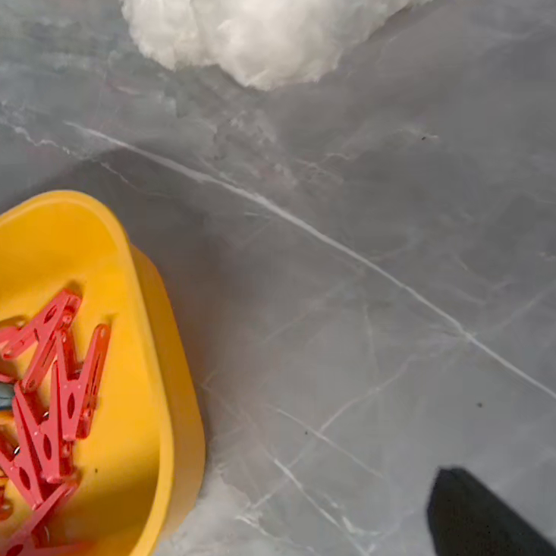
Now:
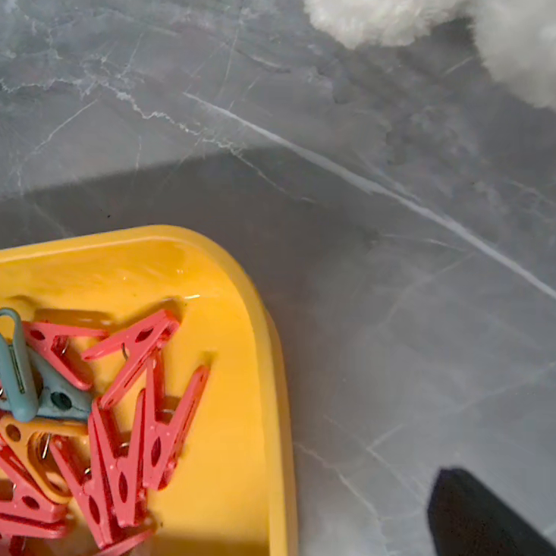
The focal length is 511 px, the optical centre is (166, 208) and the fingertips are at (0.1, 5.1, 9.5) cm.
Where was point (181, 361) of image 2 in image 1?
[86, 330]
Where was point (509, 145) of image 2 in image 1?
[297, 133]
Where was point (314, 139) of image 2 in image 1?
[162, 147]
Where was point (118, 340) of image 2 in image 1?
[30, 328]
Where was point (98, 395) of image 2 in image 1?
[19, 381]
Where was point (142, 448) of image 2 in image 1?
[60, 407]
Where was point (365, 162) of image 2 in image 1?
[199, 159]
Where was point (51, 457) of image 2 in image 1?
out of view
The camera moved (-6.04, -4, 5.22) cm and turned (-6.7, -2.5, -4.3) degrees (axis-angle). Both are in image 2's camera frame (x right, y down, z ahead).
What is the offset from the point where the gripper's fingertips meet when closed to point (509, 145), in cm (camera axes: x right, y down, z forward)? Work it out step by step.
Same point in image 1: (297, 133)
Lens distortion: small
Corrected for the turn = (297, 133) rotated by (6.7, 2.5, 4.3) degrees = (332, 81)
Parallax in x = 332 − 509 = -177 px
Pixels from centre = 332 − 166 = 166 px
Depth = (focal length × move right − pixels from centre × move ahead) / parallax = (511 × (-6.04) − 166 × 5.22) / (-177) = (-3086.44 − 866.52) / (-177) = -3952.96 / (-177) = 22.3 cm
Right of the camera ≈ 14.9 cm
Down from the camera ≈ -2.6 cm
From the fingertips = (right, down, depth) − fingertips = (14.9, -2.6, 22.3) − (0.1, 5.1, 9.5) = (14.8, -7.7, 12.8) cm
Would the fingertips close on that exact spot? no
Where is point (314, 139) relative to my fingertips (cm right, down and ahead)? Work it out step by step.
Same point in image 1: (162, 147)
Lens distortion: small
Corrected for the turn = (162, 147) rotated by (6.7, 2.5, 4.3) degrees = (191, 86)
Parallax in x = 191 − 314 = -123 px
Pixels from centre = 191 − 166 = 25 px
Depth = (focal length × move right − pixels from centre × move ahead) / parallax = (511 × (-6.04) − 25 × 5.22) / (-123) = (-3086.44 − 130.5) / (-123) = -3216.94 / (-123) = 26.2 cm
Right of the camera ≈ 7.6 cm
Down from the camera ≈ -3.3 cm
From the fingertips = (right, down, depth) − fingertips = (7.6, -3.3, 26.2) − (0.1, 5.1, 9.5) = (7.5, -8.4, 16.7) cm
Would the fingertips close on that exact spot? no
